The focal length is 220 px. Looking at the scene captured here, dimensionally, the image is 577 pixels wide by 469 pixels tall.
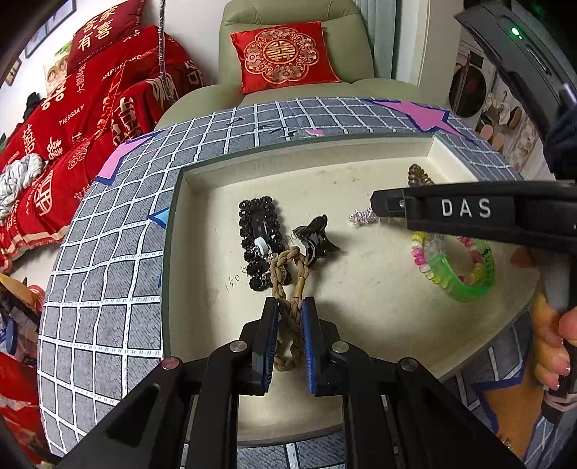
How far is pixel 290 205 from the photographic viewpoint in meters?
0.18

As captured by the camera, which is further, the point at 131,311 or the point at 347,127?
the point at 347,127

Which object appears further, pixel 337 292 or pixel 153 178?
pixel 153 178

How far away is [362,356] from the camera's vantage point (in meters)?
0.07

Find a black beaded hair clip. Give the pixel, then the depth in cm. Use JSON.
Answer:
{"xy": [259, 238], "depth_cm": 14.6}

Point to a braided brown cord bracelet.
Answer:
[289, 285]

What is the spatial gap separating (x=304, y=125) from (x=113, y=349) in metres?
0.33

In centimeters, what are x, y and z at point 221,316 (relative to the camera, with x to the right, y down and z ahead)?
(-4.4, 4.5, 13.3)

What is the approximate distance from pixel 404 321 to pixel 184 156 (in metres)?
0.30

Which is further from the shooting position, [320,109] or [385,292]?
[320,109]

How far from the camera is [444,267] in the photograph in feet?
0.40

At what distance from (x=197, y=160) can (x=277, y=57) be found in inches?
30.20

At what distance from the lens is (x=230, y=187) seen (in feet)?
0.66

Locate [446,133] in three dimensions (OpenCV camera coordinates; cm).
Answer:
(27.4, -19.9, 28.3)

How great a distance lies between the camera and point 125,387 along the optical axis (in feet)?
0.34

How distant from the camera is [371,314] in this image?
5.09 inches

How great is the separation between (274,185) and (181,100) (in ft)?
2.17

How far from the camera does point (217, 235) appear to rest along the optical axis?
170mm

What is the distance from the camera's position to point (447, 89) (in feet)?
2.55
